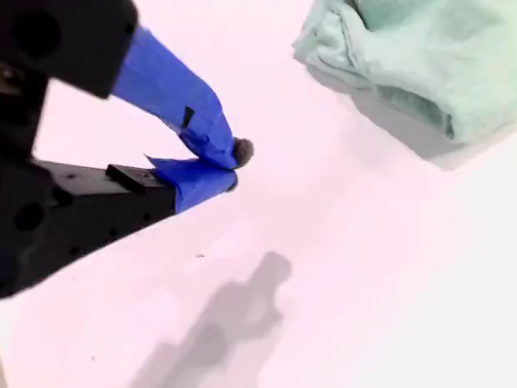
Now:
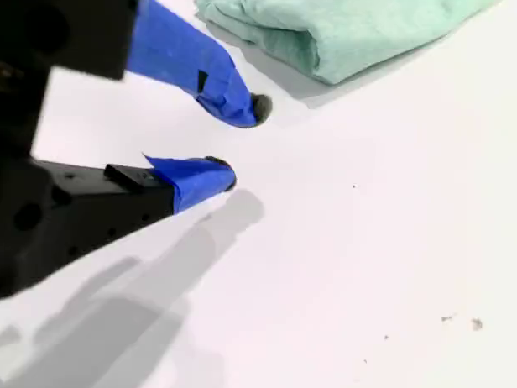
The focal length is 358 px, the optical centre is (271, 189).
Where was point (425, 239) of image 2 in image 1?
out of view
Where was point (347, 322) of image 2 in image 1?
out of view
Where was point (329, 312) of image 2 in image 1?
out of view
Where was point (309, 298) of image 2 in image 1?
out of view
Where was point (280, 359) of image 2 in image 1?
out of view
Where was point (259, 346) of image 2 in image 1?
out of view
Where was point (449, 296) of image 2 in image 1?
out of view
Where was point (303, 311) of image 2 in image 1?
out of view
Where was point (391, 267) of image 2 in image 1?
out of view
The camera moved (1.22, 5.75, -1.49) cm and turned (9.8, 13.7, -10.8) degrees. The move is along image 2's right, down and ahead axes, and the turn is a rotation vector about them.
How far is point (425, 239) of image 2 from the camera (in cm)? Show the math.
Same point in image 1: out of view, so can't triangulate
Depth ≈ 12.7 cm
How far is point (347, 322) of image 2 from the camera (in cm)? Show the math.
Same point in image 1: out of view, so can't triangulate
Depth ≈ 11.6 cm
